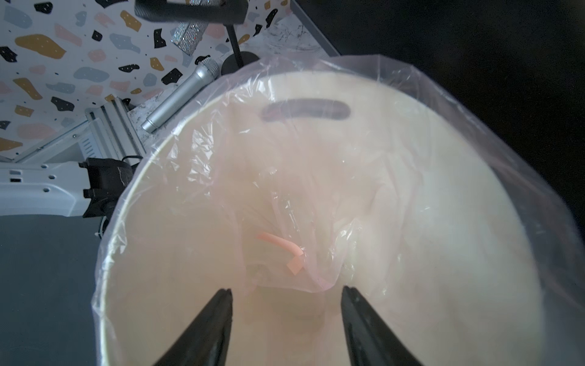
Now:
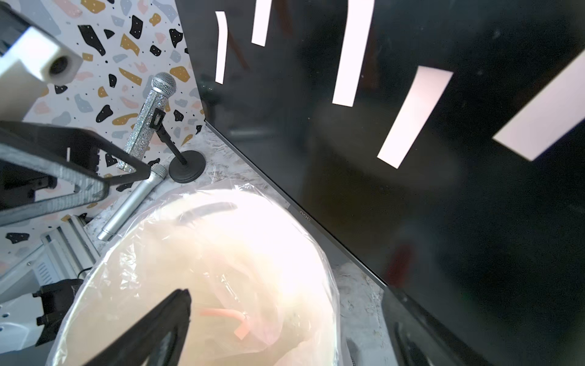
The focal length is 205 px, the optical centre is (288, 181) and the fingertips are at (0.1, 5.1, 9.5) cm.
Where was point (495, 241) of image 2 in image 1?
out of view
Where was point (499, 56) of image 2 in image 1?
out of view
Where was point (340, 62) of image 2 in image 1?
out of view
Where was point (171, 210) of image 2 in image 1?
[272, 88]
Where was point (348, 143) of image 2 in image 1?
out of view
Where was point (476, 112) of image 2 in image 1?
out of view
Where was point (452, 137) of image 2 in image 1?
out of view
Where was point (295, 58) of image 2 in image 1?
out of view
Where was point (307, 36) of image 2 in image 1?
out of view
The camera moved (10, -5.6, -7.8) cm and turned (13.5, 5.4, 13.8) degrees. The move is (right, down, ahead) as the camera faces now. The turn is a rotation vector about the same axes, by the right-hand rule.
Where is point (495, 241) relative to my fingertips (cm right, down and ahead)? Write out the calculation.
Match in image 1: out of view, so can't triangulate
Depth ~ 15.7 cm
Right of the camera ~ 16.0 cm
Down from the camera ~ 4.3 cm
From the fingertips = (right, down, depth) - fingertips = (16.0, 4.3, 15.7) - (0.1, 5.1, 9.5) = (15.9, -0.8, 6.2) cm
Between the fingers? no
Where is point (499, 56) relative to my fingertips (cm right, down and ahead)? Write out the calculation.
Match in image 1: out of view, so can't triangulate
Depth ~ 11.2 cm
Right of the camera ~ 11.6 cm
Down from the camera ~ -6.4 cm
From the fingertips = (right, down, depth) - fingertips = (11.6, -6.4, 11.2) - (0.1, 5.1, 9.5) = (11.5, -11.5, 1.7) cm
Between the fingers? no
